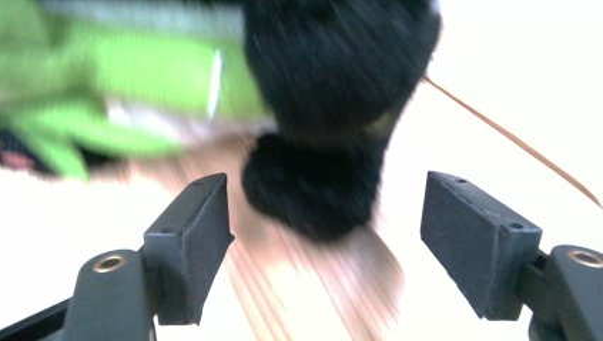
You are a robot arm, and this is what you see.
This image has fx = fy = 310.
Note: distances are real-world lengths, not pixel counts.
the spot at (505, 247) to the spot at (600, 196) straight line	0.11 m
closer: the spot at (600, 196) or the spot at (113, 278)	the spot at (113, 278)
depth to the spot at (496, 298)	0.07 m
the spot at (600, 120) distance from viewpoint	0.16 m
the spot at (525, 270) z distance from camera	0.07 m
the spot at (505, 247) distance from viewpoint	0.07 m
